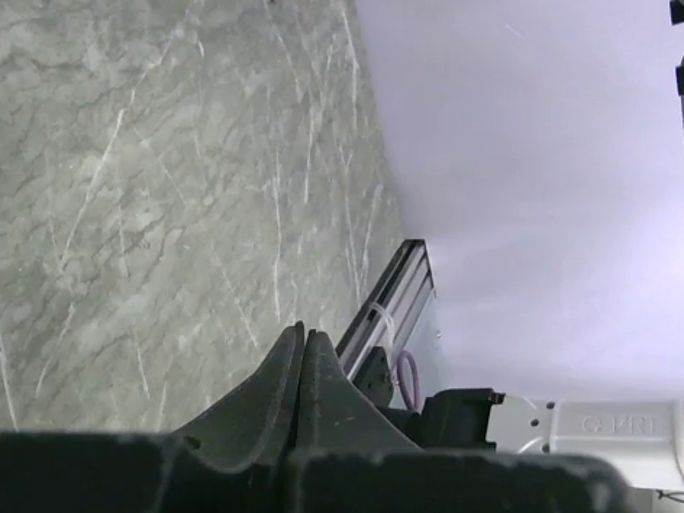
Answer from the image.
- farther object (the surface at [194, 49] | the surface at [493, 73]): surface at [493, 73]
- depth of the surface at [171, 193] (centimetres): 33.5
- farther from lens, the surface at [305, 197] or the surface at [160, 167]: surface at [305, 197]
- camera-to-surface at [416, 134] distance (centimetres): 66.5
